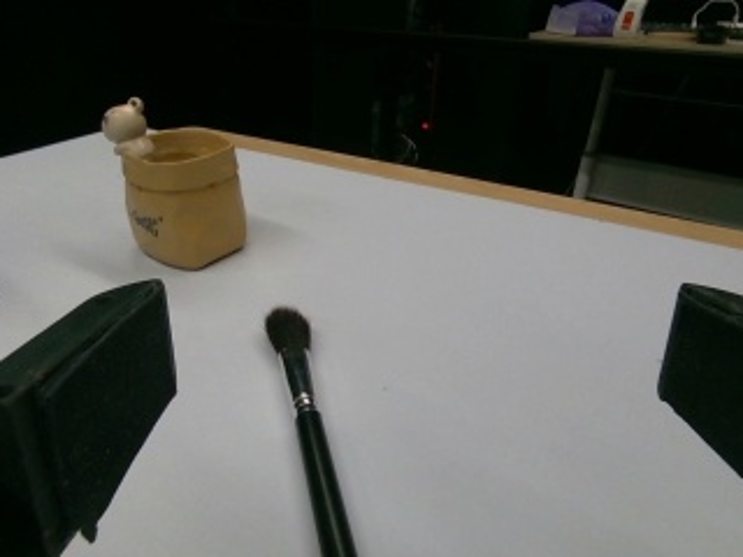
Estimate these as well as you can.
Say someone nudges the tan pouch-like cup at column 184, row 205 straight toward the middle of the picture. Would it slide left or right?
Answer: right
What sign is the tan pouch-like cup at column 184, row 205's horizontal offset from centre if rightward counts as positive, positive or negative?
Answer: negative
